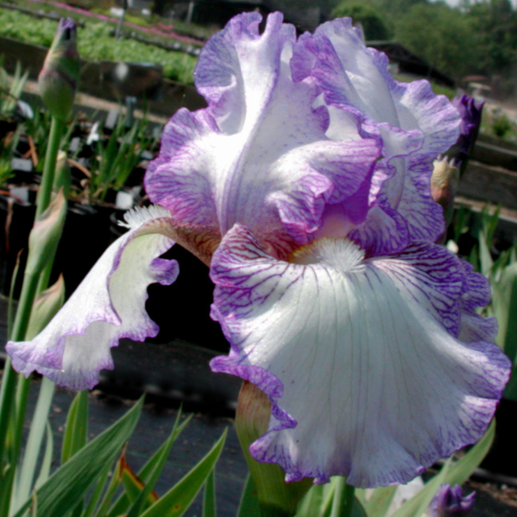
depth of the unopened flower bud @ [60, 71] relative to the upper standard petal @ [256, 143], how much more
Estimated 0.118 m.
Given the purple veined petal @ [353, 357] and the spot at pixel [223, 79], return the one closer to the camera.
I'd say the purple veined petal @ [353, 357].
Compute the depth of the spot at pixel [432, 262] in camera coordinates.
Maybe 0.283 m.
